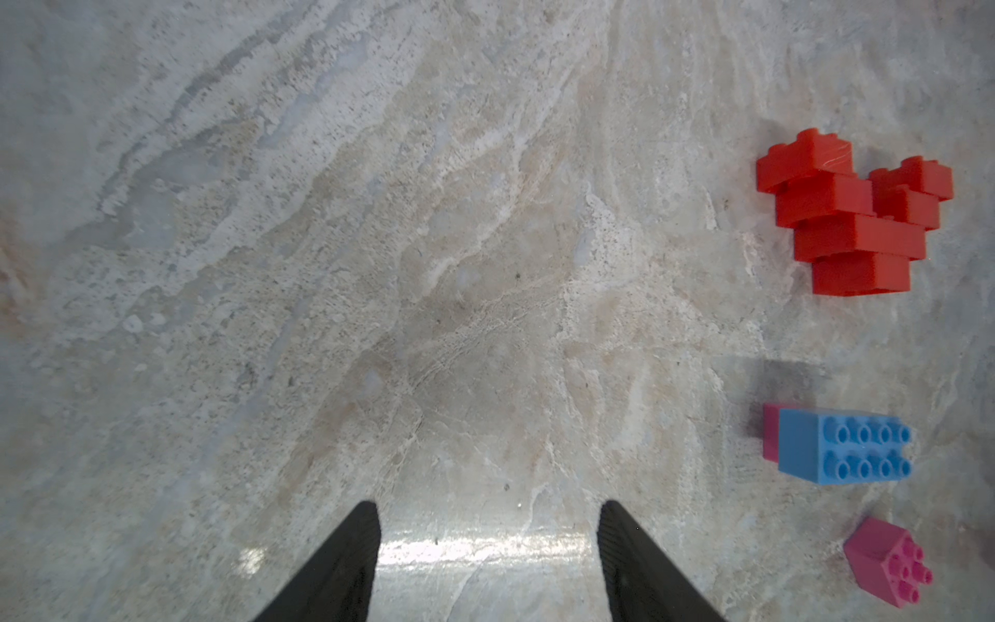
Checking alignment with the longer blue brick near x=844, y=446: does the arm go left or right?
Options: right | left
right

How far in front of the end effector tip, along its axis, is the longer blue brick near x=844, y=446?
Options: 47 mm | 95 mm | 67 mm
67 mm

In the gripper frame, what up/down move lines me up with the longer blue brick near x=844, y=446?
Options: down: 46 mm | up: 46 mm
down: 46 mm

